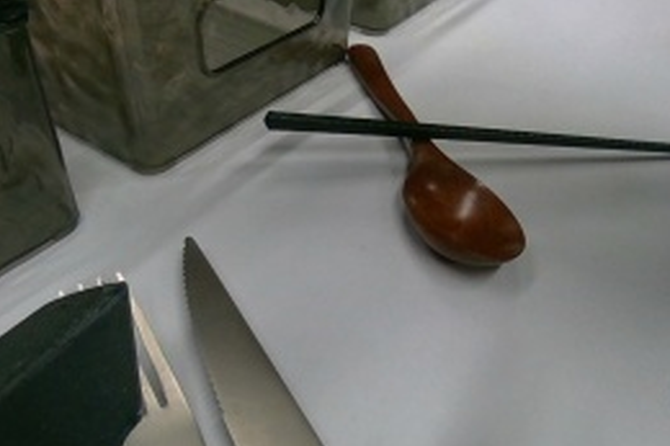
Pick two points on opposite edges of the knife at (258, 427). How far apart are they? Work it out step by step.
Real size ≈ 2.0 cm
Opposite edges: (235, 442), (296, 404)
Apparent size = √((296 − 235)² + (442 − 404)²) = 72 px
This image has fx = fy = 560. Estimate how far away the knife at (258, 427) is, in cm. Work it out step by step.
Distance = focal length × real size ÷ apparent size = 560 × 2.0 ÷ 72 = 15.6 cm
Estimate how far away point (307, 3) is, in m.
0.289
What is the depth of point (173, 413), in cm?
15.9
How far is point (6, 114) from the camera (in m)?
0.165
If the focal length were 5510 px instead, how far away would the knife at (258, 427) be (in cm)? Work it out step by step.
Distance = focal length × real size ÷ apparent size = 5510 × 2.0 ÷ 72 = 153.1 cm
